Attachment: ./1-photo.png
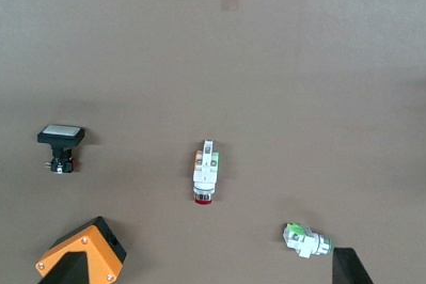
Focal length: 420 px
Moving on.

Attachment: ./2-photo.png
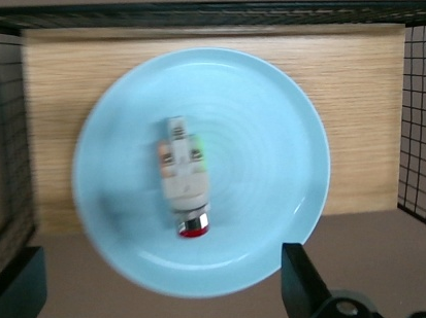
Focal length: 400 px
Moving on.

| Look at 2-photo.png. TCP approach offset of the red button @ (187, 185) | 4 inches. |
